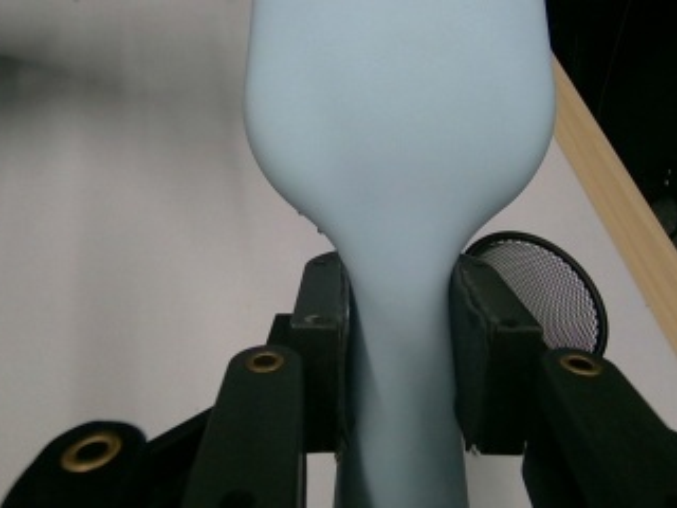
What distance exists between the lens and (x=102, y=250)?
31.6 centimetres

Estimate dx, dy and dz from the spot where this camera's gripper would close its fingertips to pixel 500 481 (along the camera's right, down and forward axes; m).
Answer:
(0.094, 0.139, 0.181)

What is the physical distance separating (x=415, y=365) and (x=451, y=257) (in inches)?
0.79

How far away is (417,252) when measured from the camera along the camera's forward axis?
0.258 ft

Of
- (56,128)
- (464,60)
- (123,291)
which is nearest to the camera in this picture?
(464,60)

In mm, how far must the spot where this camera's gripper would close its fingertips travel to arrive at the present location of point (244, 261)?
235

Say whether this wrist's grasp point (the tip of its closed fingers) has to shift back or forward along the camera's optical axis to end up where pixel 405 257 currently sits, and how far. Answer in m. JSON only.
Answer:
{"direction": "back", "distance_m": 0.033}

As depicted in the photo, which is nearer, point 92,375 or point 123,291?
point 92,375

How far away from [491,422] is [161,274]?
0.284 metres

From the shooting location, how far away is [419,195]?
0.077 meters

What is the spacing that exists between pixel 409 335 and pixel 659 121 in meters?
1.459

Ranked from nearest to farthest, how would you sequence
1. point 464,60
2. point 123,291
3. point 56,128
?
point 464,60 → point 123,291 → point 56,128

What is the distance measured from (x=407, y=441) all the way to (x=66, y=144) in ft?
1.203

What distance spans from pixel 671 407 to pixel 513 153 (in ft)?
1.207

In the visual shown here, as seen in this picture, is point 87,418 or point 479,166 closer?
point 479,166

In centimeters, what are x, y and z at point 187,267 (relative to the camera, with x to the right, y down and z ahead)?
(-10.5, 1.0, 32.3)

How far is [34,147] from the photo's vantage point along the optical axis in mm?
344

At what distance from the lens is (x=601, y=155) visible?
48.4cm

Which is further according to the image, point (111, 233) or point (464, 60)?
point (111, 233)

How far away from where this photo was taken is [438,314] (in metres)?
0.082

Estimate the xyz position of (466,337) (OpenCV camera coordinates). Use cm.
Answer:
(2.2, 1.4, 7.9)

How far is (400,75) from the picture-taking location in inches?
3.01

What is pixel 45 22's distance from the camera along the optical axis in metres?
0.404

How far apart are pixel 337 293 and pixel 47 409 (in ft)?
0.852

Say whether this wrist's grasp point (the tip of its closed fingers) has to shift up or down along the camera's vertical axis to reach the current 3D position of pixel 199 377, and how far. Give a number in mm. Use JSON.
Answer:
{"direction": "down", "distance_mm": 69}

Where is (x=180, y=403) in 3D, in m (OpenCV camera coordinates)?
(-0.096, 0.091, 0.280)

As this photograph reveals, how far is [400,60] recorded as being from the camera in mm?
76
